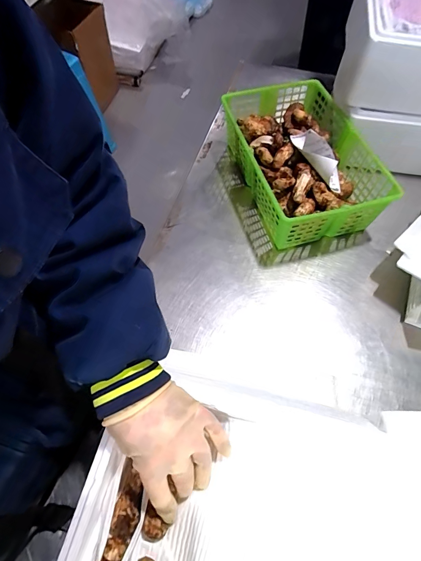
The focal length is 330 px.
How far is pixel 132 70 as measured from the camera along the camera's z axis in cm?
224.2

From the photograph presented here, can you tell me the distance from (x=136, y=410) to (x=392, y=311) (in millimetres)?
444

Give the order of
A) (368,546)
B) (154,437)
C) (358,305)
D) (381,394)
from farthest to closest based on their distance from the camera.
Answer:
(358,305) > (381,394) > (368,546) > (154,437)

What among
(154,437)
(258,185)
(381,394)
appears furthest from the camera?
(258,185)

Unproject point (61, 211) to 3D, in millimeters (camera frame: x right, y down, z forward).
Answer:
(-86, -40, 189)

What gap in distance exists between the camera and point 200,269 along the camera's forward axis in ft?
1.924

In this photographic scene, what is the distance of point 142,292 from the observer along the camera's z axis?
313mm

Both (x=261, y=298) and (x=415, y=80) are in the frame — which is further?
(x=415, y=80)

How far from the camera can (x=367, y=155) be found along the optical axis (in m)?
0.605

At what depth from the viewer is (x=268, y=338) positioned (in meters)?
0.527

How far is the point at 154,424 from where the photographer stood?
0.296 meters

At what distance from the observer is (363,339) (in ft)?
1.695

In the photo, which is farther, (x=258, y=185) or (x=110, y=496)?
(x=258, y=185)

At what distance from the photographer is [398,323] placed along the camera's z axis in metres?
0.530

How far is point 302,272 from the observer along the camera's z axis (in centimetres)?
58.4

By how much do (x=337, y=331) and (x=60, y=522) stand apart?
1.500 ft

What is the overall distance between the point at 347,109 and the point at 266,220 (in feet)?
0.915

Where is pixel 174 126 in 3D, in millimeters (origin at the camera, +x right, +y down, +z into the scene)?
(-244, -1043, 2217)

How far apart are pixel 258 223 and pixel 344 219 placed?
0.520 ft

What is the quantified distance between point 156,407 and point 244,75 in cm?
106.8

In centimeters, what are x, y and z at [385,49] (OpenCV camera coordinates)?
(30.2, -39.9, 56.6)

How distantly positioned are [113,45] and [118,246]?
2356mm

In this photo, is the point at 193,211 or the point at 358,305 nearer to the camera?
the point at 358,305
